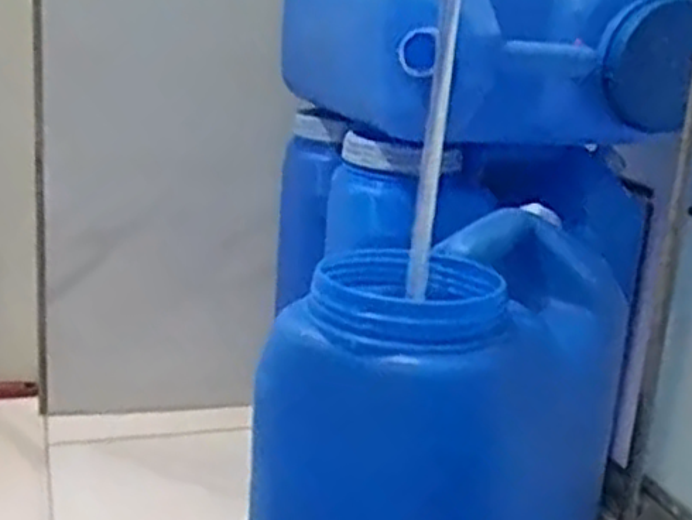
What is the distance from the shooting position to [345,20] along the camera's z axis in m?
1.14

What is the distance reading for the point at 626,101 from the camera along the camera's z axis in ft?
2.99

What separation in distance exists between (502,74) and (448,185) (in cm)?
16.5

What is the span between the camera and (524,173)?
1003mm

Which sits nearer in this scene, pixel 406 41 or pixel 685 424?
pixel 406 41

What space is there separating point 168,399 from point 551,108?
0.74 meters

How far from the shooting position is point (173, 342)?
133.3 cm

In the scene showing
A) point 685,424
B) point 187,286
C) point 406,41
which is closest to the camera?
point 406,41

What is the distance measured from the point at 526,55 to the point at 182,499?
2.220ft

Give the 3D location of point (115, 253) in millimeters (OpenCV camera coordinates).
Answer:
(-300, -8, 1237)

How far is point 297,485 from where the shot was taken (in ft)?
1.97

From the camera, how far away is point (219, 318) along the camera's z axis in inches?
52.88

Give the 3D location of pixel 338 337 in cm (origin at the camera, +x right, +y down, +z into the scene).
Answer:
(-0.4, 4.4, 54.4)

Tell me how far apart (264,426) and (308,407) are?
3.3cm

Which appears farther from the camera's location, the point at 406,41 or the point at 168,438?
the point at 168,438

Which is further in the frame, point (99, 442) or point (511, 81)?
point (99, 442)

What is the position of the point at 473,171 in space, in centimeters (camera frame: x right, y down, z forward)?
(13.2, -9.1, 98.6)

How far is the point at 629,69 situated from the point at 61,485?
802 millimetres

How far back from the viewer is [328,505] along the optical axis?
0.61 meters

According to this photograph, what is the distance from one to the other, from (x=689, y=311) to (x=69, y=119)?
720 millimetres

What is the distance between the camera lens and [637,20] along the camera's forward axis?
862 millimetres

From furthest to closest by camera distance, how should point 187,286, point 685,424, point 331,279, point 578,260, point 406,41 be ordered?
point 187,286, point 685,424, point 406,41, point 578,260, point 331,279

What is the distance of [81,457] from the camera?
3.909ft
